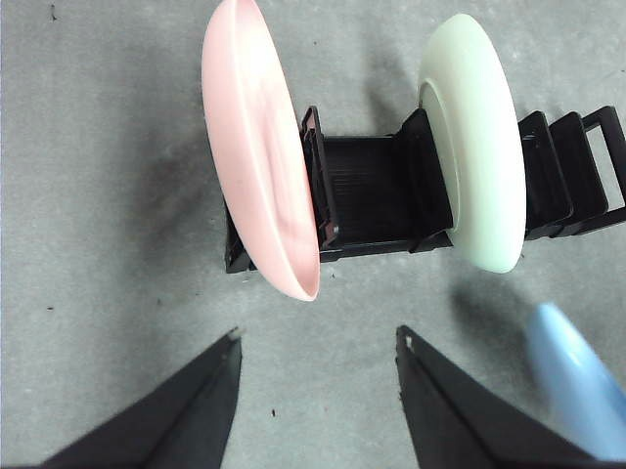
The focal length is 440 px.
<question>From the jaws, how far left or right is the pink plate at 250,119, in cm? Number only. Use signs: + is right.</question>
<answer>-3</answer>
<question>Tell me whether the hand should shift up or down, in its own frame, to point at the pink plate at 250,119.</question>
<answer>up</answer>
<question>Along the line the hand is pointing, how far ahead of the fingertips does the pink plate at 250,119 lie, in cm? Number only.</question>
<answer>11</answer>
